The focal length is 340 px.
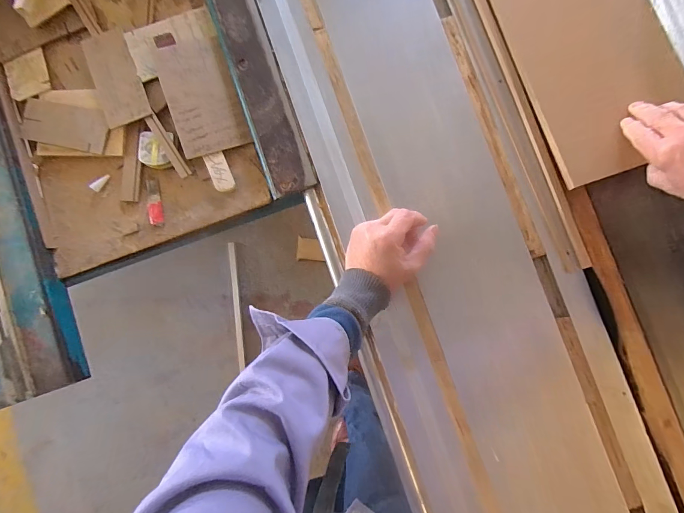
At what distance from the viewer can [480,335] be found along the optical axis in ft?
1.537

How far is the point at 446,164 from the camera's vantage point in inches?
18.61

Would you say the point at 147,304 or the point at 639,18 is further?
the point at 147,304

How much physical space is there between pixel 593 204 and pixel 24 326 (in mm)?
817

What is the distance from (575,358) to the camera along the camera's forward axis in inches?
17.52

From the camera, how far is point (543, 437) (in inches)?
17.54

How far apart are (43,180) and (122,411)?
1135 millimetres

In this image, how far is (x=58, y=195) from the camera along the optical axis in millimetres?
563

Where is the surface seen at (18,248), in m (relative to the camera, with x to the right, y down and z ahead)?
(-0.485, -0.012, 0.525)

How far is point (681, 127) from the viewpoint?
34.6cm

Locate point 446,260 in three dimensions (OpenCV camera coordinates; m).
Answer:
(0.146, 0.005, 0.470)

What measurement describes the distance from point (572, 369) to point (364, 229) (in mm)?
334

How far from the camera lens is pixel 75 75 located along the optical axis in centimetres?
56.1

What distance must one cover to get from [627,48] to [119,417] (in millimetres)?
1764

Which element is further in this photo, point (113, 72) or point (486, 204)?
point (113, 72)

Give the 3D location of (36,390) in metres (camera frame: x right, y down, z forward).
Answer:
(-0.438, 0.194, 0.500)

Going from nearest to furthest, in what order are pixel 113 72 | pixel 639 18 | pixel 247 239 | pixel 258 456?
1. pixel 258 456
2. pixel 639 18
3. pixel 113 72
4. pixel 247 239

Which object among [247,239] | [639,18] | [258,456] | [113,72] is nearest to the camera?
[258,456]

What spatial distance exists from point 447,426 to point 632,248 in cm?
34.0

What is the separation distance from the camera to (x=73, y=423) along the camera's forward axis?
1291 millimetres

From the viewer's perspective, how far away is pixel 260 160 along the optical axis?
0.515m

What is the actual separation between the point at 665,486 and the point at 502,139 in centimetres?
49.7

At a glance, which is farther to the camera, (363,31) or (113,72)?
(113,72)
